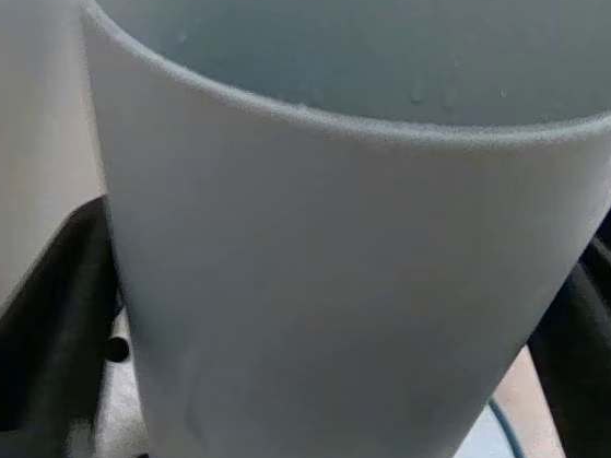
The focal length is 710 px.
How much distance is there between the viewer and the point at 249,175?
69 mm

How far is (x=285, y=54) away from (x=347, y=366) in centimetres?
6.5

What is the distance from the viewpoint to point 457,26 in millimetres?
124

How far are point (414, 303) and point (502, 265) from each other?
0.010 m

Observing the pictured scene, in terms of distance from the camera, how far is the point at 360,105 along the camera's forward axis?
5.35 inches

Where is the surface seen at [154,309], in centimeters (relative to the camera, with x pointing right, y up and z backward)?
(-2.0, -1.1, -9.5)

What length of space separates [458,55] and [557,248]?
0.054 meters

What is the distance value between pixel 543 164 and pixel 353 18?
0.228ft

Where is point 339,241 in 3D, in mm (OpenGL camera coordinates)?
(3, -1, -72)

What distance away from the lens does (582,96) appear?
0.106m

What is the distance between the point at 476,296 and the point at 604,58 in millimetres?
45

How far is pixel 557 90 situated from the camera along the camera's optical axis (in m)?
0.111

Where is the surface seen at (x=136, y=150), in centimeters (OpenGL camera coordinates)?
(-1.9, 0.9, -7.8)

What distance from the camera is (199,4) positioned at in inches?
4.47

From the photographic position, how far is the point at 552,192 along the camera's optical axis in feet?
0.236

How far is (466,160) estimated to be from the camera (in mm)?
65

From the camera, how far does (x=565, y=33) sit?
11.0 centimetres

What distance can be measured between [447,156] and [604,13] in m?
0.054
